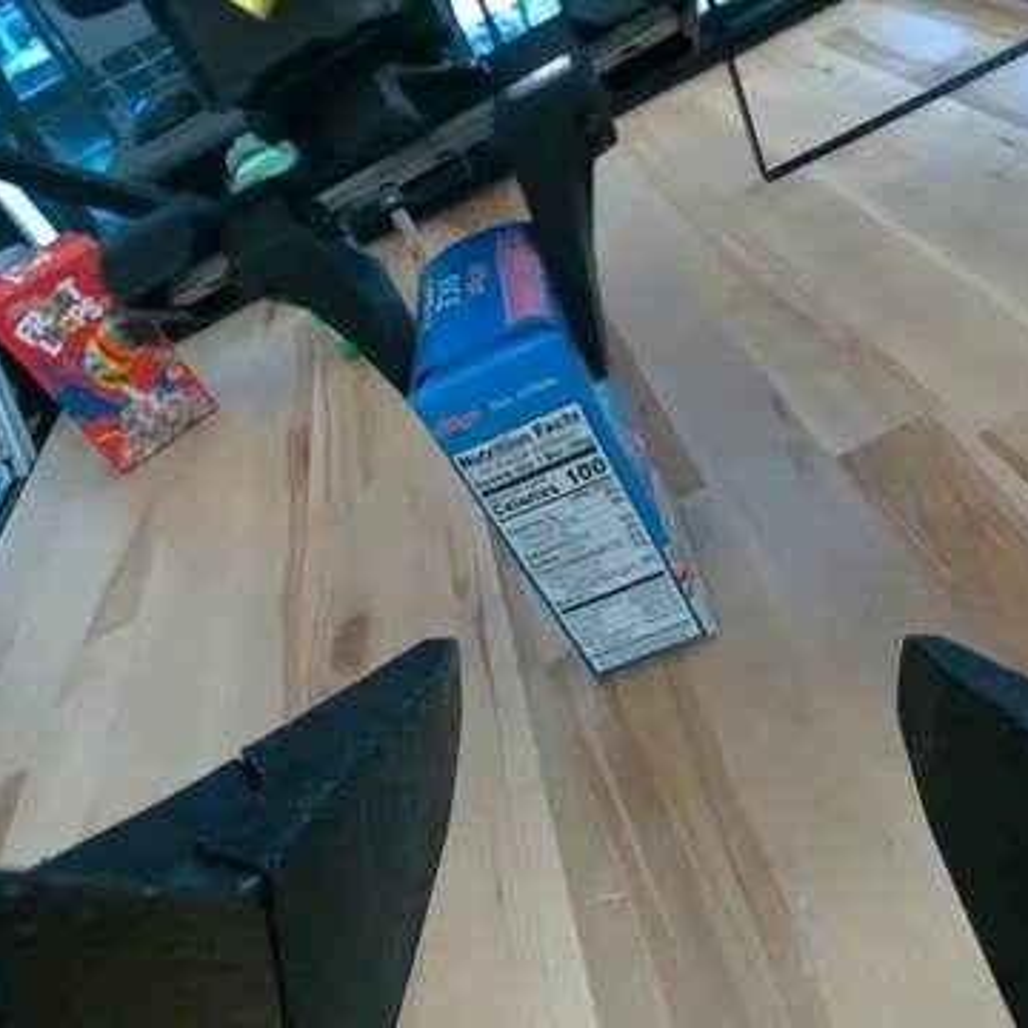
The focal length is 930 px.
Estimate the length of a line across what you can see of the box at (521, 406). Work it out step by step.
Real span ~ 13.7 cm
Edge pixels: (436, 258), (661, 649)
Span in the image = sqrt((661 - 436)**2 + (649 - 258)**2) = 451 px
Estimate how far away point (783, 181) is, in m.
0.516
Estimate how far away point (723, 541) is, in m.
0.328
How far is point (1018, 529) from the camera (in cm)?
28.2
